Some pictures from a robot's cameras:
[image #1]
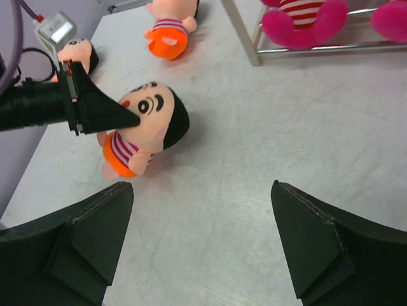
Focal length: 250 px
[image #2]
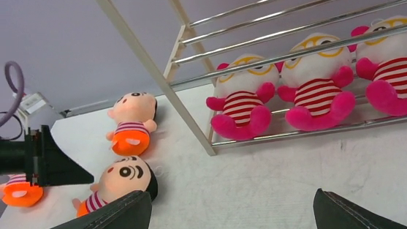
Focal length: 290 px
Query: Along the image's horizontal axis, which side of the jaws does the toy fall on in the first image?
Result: left
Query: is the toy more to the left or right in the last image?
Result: right
